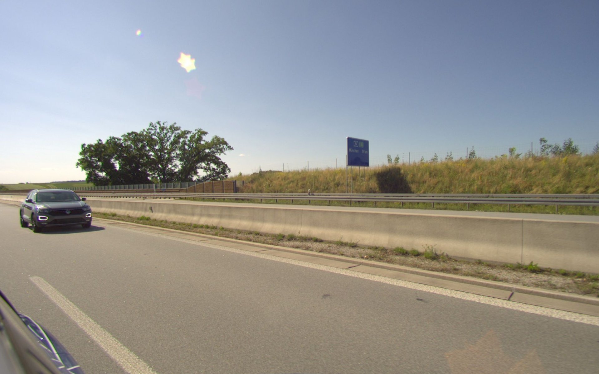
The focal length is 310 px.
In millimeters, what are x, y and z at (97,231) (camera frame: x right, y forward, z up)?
(-7238, 11393, -1611)

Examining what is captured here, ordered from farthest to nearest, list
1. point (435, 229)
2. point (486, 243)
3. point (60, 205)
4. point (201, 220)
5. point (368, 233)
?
1. point (60, 205)
2. point (201, 220)
3. point (368, 233)
4. point (435, 229)
5. point (486, 243)

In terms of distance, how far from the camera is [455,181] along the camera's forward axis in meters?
22.6

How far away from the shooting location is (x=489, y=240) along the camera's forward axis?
18.5 ft

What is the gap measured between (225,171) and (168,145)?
1517 centimetres

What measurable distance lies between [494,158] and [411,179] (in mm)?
6052

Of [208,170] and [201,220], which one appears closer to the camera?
[201,220]

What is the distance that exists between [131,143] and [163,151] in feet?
26.3

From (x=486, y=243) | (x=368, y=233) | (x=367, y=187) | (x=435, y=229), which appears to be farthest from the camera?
(x=367, y=187)

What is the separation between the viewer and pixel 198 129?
73430 mm

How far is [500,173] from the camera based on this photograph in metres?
21.3

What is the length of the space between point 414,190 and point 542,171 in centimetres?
786

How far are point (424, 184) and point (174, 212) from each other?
18649 mm

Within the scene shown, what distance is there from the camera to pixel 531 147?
21.7m

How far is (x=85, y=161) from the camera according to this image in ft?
250

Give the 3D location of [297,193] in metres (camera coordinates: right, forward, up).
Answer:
(0.31, 31.47, -0.75)

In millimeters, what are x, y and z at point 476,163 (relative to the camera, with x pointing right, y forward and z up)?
(13694, 23405, 1652)

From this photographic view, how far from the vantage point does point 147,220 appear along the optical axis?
45.2ft

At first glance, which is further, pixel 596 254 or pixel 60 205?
pixel 60 205

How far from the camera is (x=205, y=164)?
75405 mm

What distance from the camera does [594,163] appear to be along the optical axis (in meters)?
18.9

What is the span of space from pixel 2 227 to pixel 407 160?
1065 inches

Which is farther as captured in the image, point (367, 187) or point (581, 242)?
point (367, 187)
